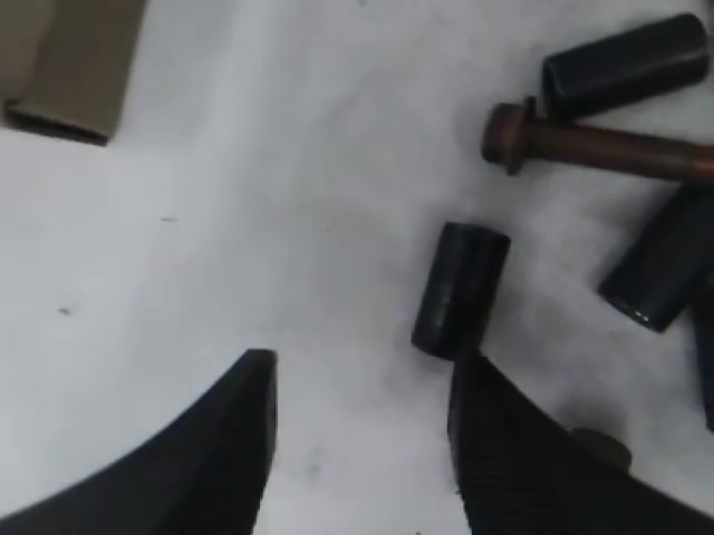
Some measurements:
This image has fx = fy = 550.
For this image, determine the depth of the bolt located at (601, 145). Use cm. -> The camera is 13.3 cm from the bolt located at (601, 145).
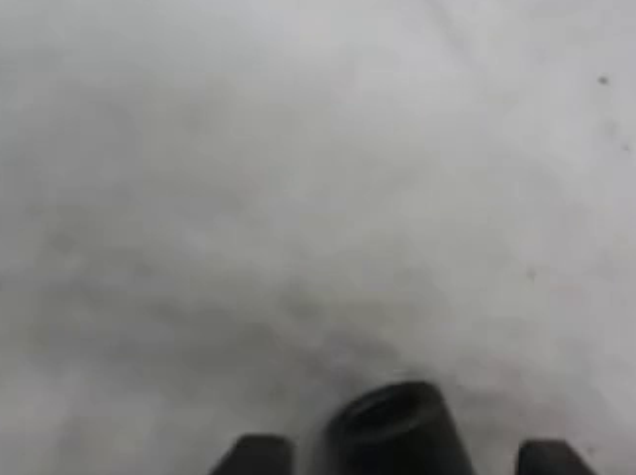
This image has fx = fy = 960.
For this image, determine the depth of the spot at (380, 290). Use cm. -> The camera is 14.7 cm from the spot at (380, 290).
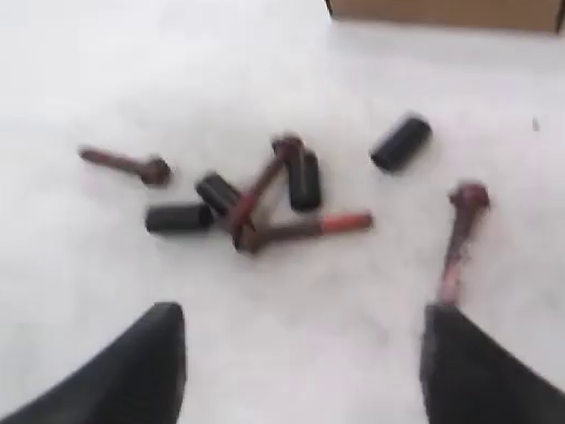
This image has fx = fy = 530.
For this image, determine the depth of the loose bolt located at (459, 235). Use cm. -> The camera is 25.5 cm from the loose bolt located at (459, 235).
